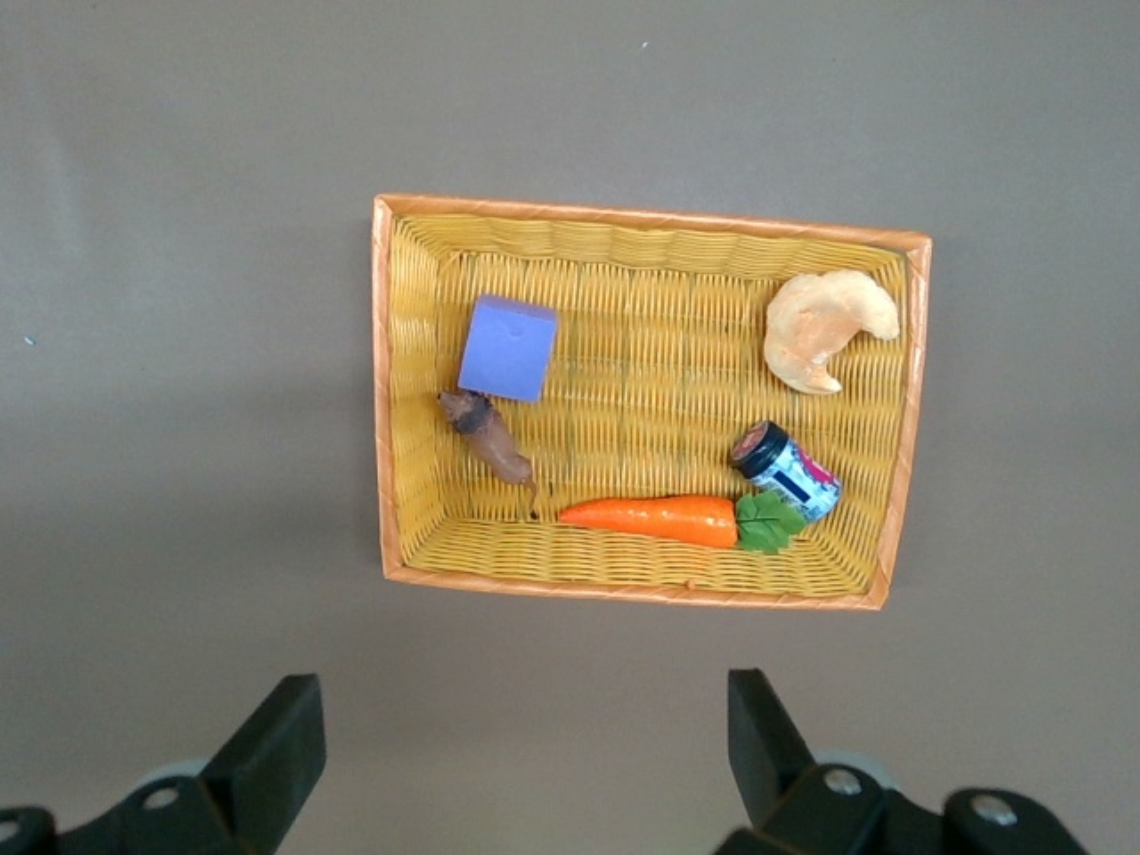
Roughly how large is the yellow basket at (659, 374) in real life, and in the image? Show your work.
Physical size ≈ 39.4 cm
Edges: (375, 389), (915, 424)
Size in pixels = √((915 − 375)² + (424 − 389)²) = 541 px
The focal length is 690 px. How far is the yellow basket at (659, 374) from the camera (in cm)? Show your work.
Distance from the camera = focal length × physical size ÷ size in pixels = 690 × 39.4 ÷ 541 = 50.3 cm
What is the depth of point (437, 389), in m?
0.547
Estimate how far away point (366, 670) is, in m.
0.599
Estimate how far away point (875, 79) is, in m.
0.518
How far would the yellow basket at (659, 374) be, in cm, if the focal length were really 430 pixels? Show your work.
Distance from the camera = focal length × physical size ÷ size in pixels = 430 × 39.4 ÷ 541 = 31.3 cm
